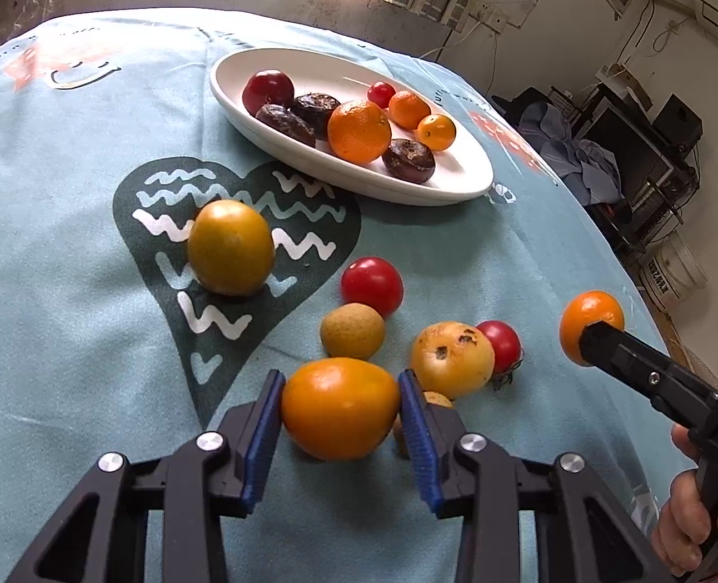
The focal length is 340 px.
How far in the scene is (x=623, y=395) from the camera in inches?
8.34

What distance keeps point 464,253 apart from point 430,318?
69 mm

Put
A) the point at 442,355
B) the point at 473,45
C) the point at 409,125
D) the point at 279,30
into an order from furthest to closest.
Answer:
the point at 473,45 → the point at 279,30 → the point at 409,125 → the point at 442,355

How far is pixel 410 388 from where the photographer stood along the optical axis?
0.109 m

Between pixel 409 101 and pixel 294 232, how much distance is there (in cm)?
21.3

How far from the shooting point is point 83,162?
14.2 centimetres

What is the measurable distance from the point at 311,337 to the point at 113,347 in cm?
8.7

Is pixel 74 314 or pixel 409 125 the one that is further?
pixel 409 125

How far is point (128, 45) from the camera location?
223 millimetres

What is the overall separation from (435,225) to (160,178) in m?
0.184

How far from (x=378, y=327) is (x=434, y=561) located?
106 millimetres

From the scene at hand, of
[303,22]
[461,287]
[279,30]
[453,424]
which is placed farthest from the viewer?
[303,22]

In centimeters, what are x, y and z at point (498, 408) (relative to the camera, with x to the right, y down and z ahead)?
(7.5, 6.2, 16.4)

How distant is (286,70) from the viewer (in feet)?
0.948

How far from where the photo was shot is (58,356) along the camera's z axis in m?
0.091

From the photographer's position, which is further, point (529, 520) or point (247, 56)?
point (247, 56)

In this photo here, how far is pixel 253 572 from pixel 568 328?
6.39 inches

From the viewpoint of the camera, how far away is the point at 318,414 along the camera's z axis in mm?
98

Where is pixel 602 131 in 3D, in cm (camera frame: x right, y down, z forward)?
(110.7, -71.2, 112.2)

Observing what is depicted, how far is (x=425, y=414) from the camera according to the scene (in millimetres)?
93

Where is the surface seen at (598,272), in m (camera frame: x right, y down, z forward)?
(0.271, -0.021, 0.317)

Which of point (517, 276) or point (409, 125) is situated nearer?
point (517, 276)

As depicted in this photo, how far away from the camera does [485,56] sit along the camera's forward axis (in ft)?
3.369
